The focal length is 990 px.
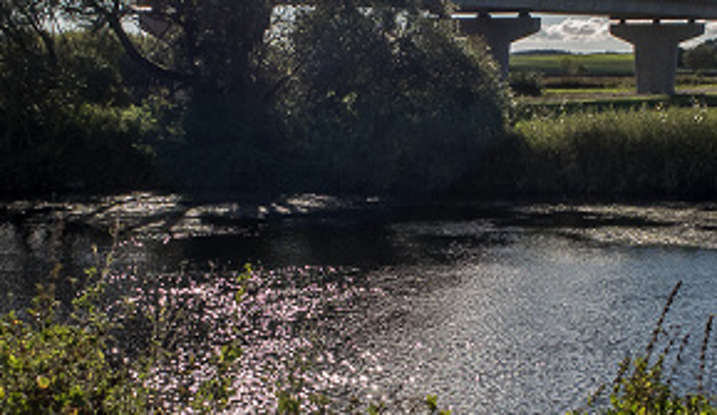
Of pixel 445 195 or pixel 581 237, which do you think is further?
pixel 445 195

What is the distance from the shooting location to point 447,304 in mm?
16433

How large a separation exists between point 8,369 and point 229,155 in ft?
92.9

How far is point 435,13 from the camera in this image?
3437 centimetres

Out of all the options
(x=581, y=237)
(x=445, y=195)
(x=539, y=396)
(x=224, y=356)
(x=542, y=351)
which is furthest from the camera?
(x=445, y=195)

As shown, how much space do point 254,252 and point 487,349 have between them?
30.8 feet

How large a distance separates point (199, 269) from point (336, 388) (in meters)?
8.43

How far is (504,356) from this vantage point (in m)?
13.1

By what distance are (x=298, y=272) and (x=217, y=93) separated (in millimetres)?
15878

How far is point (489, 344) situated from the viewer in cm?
1373

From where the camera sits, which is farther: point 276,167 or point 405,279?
point 276,167

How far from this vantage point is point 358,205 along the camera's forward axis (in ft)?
99.4

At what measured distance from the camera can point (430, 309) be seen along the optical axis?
1604cm

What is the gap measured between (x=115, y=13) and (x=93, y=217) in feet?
29.7

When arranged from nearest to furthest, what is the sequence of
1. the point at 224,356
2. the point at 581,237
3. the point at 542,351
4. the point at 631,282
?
the point at 224,356 → the point at 542,351 → the point at 631,282 → the point at 581,237

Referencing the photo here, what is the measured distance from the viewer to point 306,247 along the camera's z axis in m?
22.5

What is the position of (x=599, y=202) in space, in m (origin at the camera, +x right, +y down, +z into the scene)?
(7.26, -0.15, 30.12)

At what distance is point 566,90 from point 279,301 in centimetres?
6011

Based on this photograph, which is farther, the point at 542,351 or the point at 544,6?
the point at 544,6

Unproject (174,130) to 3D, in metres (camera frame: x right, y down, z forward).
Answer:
(-6.16, -2.58, 33.23)

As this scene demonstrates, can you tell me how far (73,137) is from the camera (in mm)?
34221

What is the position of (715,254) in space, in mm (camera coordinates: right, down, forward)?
(7468, 984, 20889)

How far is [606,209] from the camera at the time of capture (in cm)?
2838
